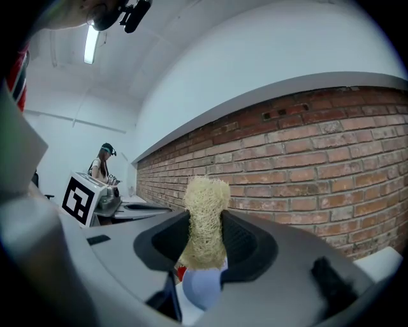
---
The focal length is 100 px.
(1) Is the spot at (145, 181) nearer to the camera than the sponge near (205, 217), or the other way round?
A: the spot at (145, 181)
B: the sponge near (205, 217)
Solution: B
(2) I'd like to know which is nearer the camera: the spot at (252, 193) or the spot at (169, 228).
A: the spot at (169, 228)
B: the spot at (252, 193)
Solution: A
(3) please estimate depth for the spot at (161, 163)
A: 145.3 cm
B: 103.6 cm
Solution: B
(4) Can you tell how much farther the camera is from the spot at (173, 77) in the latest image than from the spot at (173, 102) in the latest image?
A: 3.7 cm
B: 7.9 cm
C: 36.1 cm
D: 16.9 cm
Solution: D
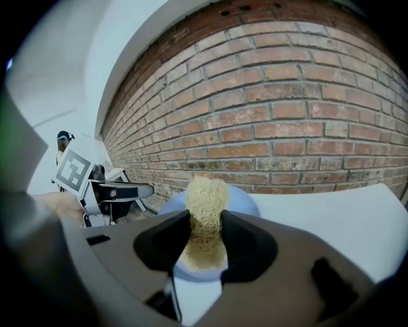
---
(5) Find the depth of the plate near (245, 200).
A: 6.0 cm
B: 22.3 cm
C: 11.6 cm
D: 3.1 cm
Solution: B
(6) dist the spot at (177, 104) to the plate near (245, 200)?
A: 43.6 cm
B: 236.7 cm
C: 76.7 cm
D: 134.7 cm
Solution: A
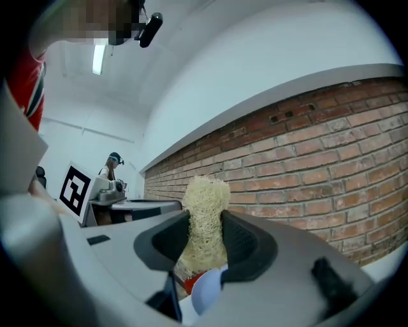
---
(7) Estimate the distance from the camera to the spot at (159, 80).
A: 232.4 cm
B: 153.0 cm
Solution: B
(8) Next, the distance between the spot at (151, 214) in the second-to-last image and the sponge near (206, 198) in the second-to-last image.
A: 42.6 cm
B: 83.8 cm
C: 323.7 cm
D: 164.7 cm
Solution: D
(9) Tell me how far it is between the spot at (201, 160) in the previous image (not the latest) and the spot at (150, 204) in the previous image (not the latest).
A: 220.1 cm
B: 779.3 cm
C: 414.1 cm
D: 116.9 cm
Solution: D
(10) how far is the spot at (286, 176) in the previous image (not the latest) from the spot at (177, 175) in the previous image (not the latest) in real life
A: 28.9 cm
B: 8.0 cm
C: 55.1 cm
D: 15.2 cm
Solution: C
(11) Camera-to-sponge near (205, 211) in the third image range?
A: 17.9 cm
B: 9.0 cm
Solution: B
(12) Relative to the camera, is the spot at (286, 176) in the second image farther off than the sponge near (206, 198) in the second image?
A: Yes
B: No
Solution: A
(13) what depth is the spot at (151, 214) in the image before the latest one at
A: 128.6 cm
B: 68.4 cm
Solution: A
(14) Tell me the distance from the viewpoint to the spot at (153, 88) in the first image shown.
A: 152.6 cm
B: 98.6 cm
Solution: A
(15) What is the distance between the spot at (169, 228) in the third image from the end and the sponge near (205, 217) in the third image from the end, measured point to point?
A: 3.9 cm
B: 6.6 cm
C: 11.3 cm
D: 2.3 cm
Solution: A
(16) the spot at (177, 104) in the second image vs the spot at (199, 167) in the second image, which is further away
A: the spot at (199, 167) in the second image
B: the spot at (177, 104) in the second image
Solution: A
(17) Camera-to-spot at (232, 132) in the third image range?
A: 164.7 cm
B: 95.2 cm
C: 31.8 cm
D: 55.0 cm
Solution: D
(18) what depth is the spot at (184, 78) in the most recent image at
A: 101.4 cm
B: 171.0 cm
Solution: A
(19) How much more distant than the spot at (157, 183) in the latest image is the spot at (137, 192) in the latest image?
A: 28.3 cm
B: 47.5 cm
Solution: B
